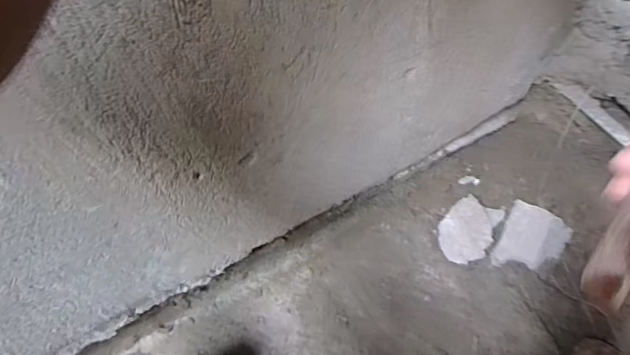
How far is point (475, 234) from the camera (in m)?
0.817
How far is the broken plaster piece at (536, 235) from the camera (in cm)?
81.0
